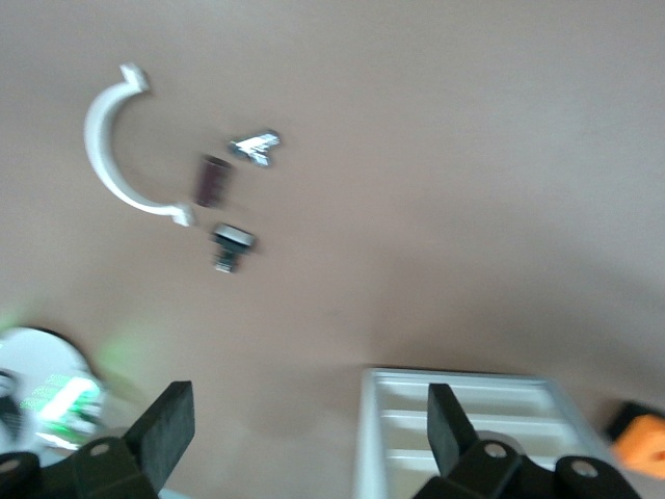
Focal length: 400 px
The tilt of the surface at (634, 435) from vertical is 4 degrees.
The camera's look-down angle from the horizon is 68 degrees.
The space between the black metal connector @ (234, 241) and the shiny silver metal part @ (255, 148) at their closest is 0.094 meters.
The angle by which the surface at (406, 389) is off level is 15 degrees.
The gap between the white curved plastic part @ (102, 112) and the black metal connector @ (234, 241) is 0.030 meters.
